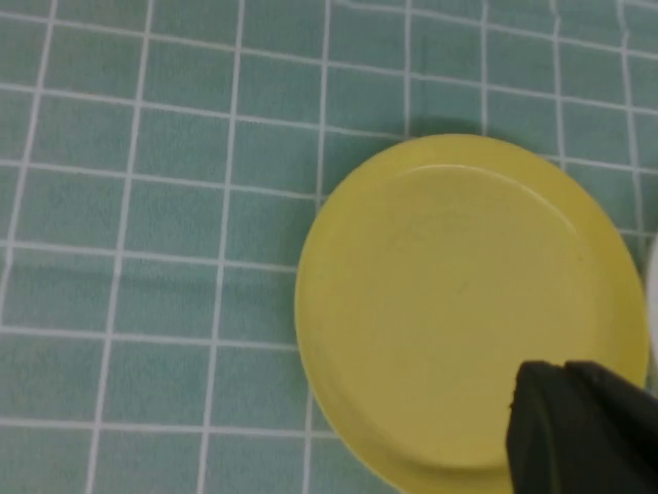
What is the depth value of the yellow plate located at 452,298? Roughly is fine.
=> Approximately 34 cm.
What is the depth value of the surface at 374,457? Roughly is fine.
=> Approximately 31 cm.
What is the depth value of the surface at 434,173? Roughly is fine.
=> Approximately 35 cm.
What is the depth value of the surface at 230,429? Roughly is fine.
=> Approximately 30 cm.
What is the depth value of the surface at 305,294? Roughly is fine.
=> Approximately 32 cm.
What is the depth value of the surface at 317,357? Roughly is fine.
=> Approximately 32 cm.
